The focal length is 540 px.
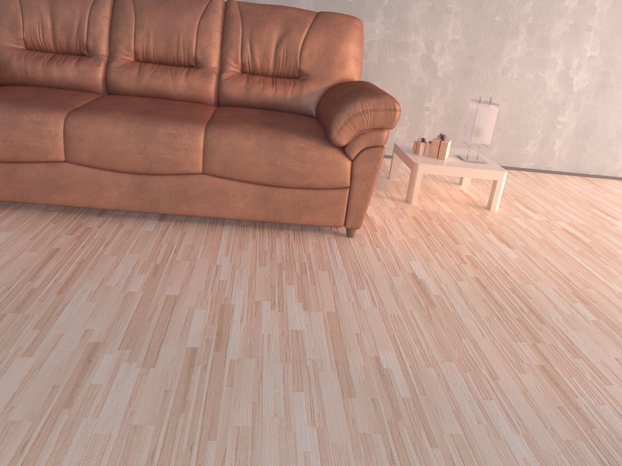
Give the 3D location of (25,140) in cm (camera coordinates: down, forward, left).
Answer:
(-37, 216, 115)

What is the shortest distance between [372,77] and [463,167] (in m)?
1.23

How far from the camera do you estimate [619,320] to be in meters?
2.01

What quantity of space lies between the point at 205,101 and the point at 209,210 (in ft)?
2.34

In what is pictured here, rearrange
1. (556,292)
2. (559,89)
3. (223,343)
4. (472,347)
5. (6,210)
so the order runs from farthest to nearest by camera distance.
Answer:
(559,89), (6,210), (556,292), (472,347), (223,343)

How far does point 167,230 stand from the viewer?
7.58 feet

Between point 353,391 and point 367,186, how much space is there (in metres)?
1.13

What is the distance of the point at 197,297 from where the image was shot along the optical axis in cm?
181

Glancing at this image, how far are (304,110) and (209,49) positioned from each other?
0.57 metres

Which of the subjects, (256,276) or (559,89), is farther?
(559,89)

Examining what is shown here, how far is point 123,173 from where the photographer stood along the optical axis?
2271 mm

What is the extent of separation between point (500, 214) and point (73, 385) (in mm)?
2465

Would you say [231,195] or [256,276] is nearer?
[256,276]

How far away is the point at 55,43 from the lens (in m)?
2.71

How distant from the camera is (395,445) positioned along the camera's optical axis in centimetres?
126

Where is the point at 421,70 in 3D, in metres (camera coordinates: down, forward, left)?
(-1.18, 3.90, -0.80)

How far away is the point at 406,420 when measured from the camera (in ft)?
4.43

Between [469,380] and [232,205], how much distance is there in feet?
4.12

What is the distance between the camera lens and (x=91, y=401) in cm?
129

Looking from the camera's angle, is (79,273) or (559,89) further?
(559,89)

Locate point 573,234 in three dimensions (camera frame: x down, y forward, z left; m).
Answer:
(0.01, 2.89, -1.41)

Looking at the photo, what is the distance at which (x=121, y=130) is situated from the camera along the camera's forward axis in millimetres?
2187

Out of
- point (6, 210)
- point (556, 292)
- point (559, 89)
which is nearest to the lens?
point (556, 292)
